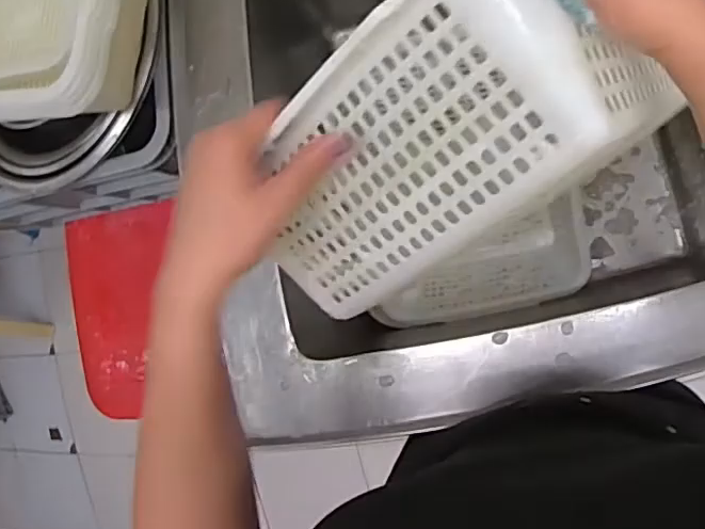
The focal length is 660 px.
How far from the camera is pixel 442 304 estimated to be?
37.30 inches

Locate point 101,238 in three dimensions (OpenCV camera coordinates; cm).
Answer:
(-44.9, -2.4, 111.0)

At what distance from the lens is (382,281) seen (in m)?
0.442

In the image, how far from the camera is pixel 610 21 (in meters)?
0.293

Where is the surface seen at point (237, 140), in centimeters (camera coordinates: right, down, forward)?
(-7.1, -7.1, 38.9)

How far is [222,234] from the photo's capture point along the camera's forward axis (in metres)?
0.388

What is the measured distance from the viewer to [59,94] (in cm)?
55.4

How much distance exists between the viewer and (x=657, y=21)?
0.937 ft

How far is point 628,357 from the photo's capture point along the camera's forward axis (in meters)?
0.622

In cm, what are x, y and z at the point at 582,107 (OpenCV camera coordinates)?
(11.8, -8.0, 31.5)

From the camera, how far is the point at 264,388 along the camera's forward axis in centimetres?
71.6

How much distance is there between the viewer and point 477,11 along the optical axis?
0.310 metres

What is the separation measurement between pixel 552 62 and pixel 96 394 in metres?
1.052
